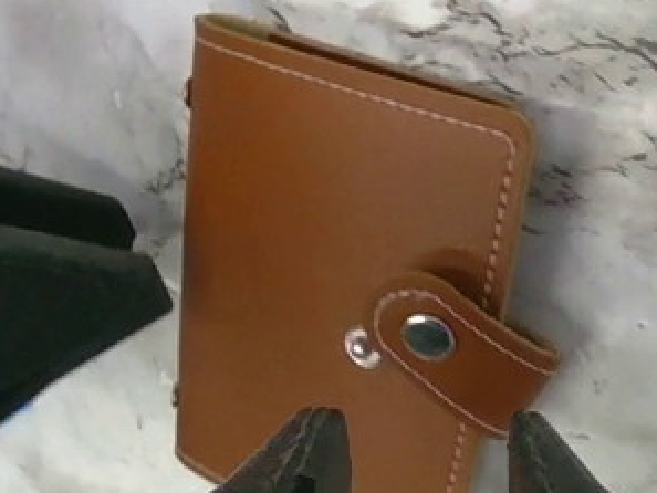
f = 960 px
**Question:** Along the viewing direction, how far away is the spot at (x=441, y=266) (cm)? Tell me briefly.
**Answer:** Looking through the camera, the spot at (x=441, y=266) is about 17.5 cm away.

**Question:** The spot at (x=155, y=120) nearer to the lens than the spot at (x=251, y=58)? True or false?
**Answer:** false

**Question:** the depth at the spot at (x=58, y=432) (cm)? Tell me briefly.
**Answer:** The range from the camera to the spot at (x=58, y=432) is 28.8 cm.

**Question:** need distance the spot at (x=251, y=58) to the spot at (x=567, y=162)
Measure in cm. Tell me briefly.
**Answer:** The estimated distance from the spot at (x=567, y=162) to the spot at (x=251, y=58) is 6.3 cm.

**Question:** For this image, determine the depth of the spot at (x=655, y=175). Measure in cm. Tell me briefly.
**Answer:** The spot at (x=655, y=175) appears at a camera distance of 16.3 cm.

